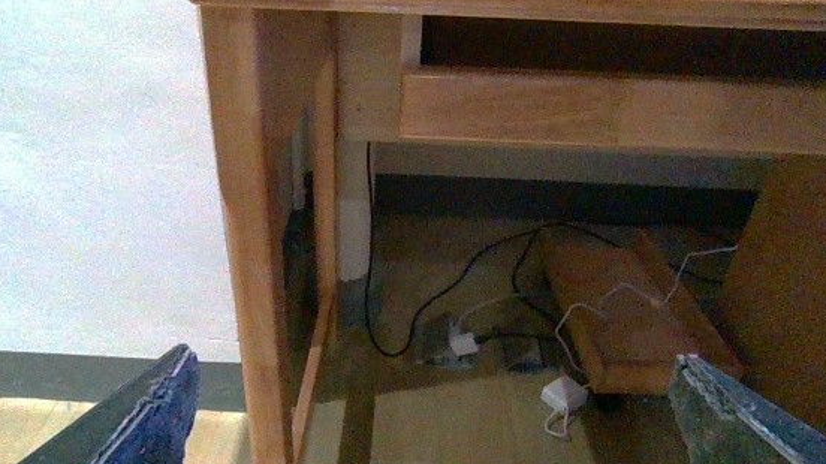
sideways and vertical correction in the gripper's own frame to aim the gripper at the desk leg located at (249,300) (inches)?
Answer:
left by 4.9 and down by 9.2
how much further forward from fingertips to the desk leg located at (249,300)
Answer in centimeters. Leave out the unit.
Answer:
35.3
